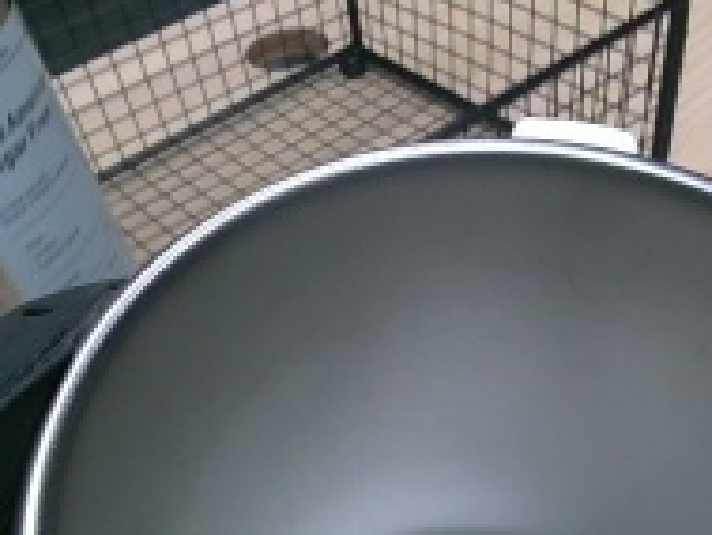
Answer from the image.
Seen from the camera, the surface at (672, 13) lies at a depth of 280 millimetres.
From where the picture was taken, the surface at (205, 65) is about 493 millimetres away.
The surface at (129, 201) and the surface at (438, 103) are 162 millimetres apart.
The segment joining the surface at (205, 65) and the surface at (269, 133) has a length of 94 millimetres.
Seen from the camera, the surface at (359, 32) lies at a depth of 459 millimetres.
